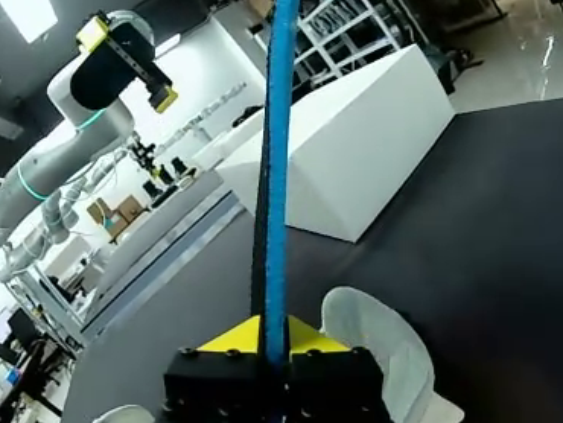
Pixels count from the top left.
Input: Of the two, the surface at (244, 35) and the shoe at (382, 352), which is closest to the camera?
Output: The shoe at (382, 352)
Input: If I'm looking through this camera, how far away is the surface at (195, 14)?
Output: 4.270 metres
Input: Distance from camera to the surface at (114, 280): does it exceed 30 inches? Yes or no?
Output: Yes
